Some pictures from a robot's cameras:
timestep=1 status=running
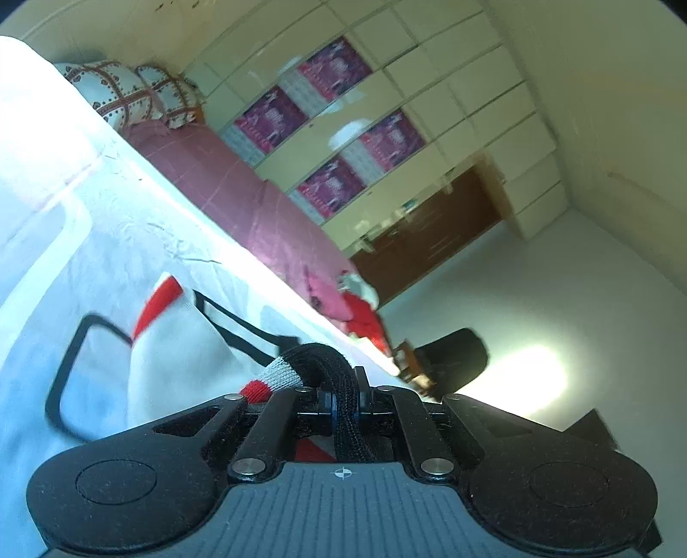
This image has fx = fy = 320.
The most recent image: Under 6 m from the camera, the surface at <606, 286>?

Yes.

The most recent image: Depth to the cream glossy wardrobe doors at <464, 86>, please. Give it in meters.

Approx. 2.19 m.

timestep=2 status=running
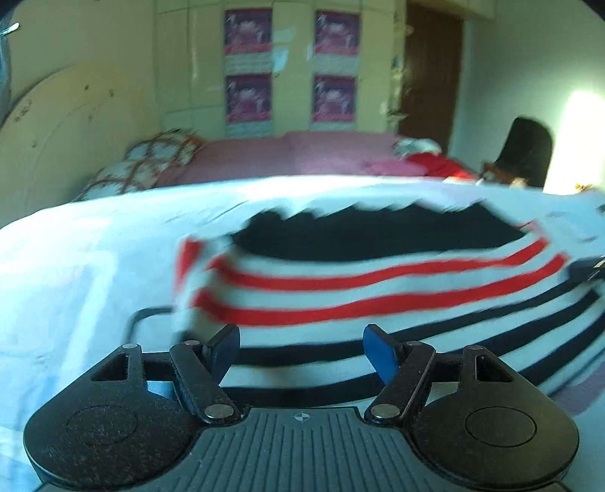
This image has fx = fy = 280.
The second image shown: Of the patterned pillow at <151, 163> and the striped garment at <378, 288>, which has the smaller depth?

The striped garment.

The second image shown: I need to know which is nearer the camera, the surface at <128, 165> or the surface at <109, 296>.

The surface at <109, 296>.

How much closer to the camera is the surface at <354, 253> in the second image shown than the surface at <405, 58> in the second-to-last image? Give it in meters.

1.73 m.

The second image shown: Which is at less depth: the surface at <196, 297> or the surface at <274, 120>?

The surface at <196, 297>.

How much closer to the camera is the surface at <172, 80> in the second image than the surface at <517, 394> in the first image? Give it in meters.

0.64 m.

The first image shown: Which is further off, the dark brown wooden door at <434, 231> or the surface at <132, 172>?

The dark brown wooden door at <434, 231>.

